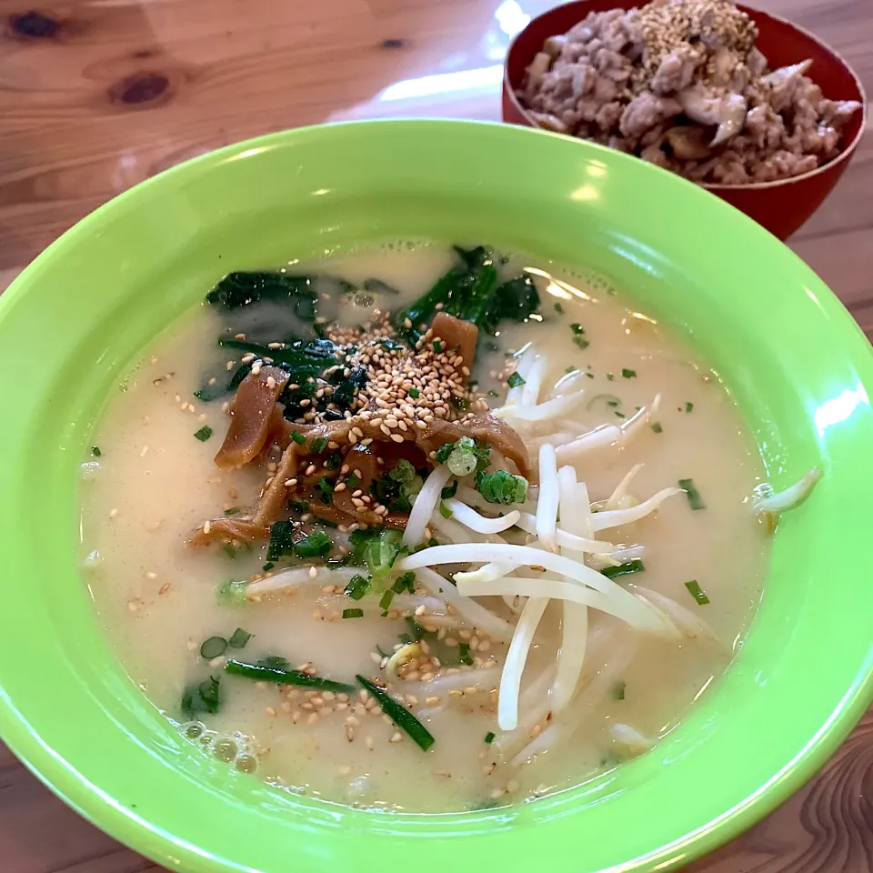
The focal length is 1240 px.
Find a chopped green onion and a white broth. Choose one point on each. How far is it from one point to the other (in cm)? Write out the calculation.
Chopped green onion: pixel (283, 677), depth ~ 30.7 cm
White broth: pixel (310, 619), depth ~ 31.8 cm
Offset across the image ~ 1.4 cm
Depth offset = 31.8 - 30.7 = 1.1 cm
Total distance = sqrt(offset across the image**2 + depth offset**2) = sqrt(1.4**2 + 1.1**2) = 1.8 cm
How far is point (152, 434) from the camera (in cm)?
34.6
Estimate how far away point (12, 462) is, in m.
0.308
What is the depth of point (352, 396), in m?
0.347
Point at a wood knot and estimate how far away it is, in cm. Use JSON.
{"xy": [140, 89], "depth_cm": 45.4}
